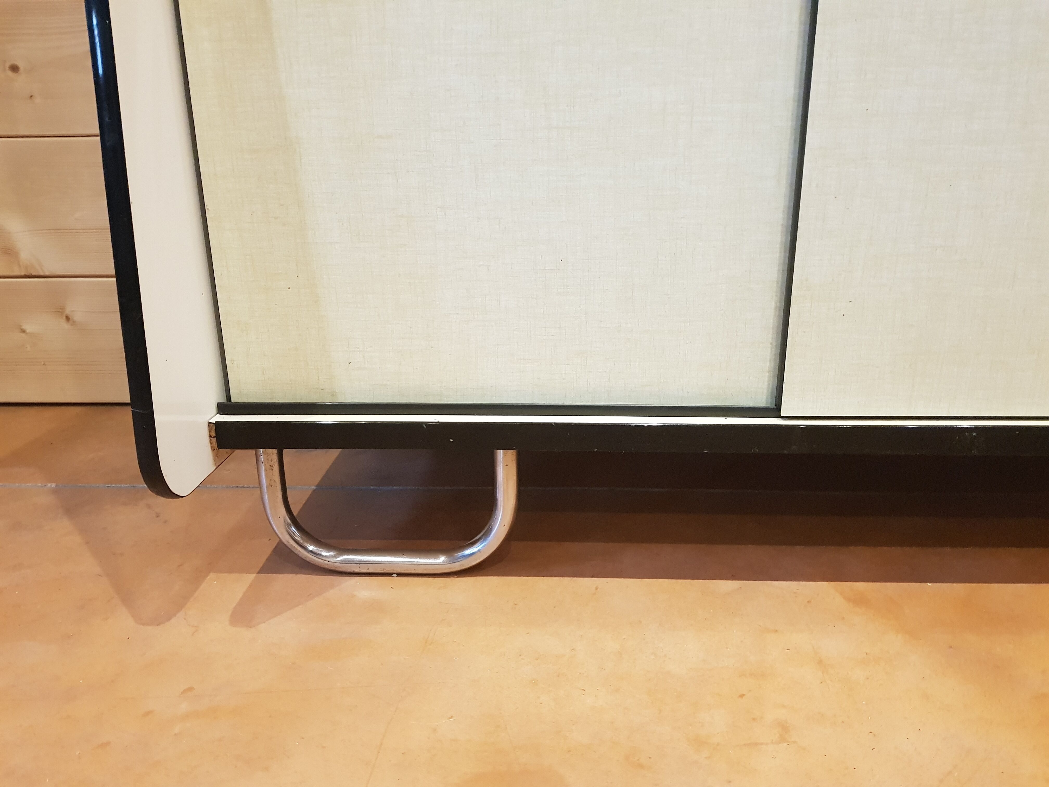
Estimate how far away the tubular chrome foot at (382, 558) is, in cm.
76.9
